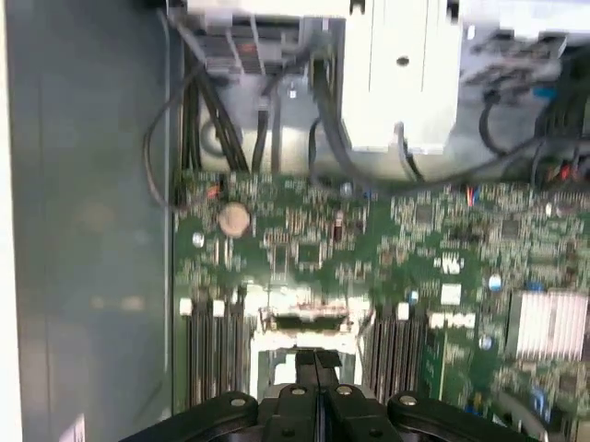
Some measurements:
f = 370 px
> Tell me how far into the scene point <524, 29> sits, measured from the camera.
approximately 15.8 cm
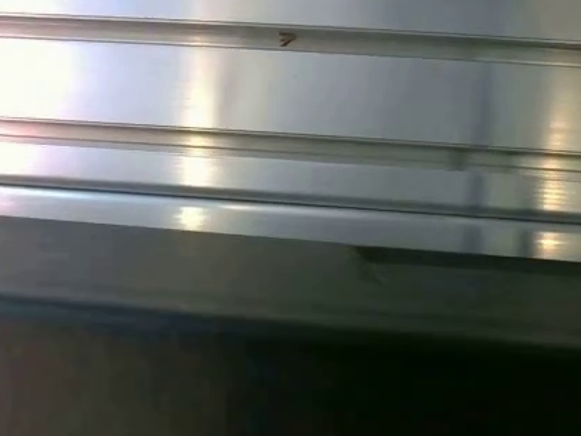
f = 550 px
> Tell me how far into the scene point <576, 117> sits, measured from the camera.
approximately 21.0 cm
